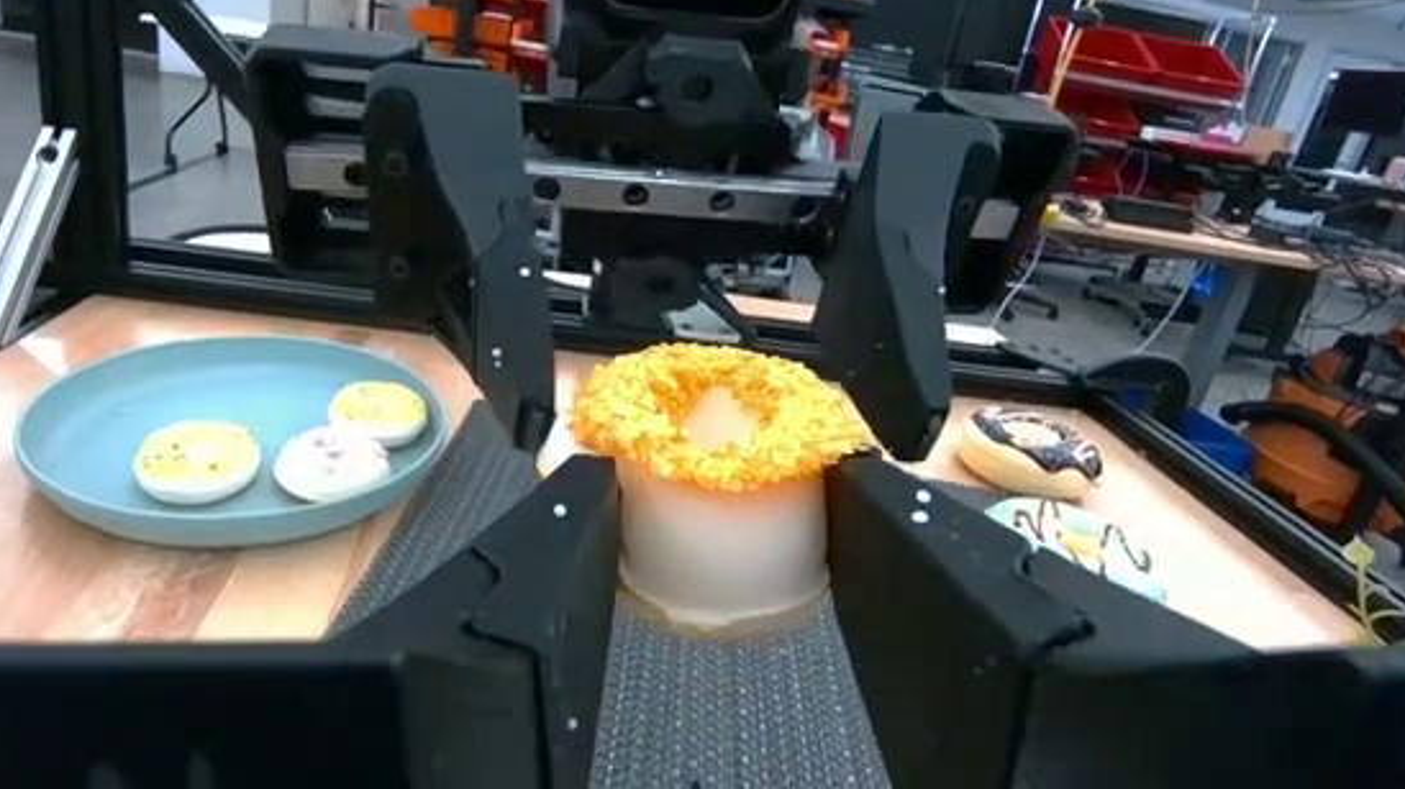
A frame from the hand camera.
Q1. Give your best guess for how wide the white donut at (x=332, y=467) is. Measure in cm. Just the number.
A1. 4.7

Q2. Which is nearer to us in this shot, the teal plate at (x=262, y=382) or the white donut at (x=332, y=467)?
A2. white donut

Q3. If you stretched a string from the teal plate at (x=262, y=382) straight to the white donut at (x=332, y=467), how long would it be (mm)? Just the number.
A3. 121

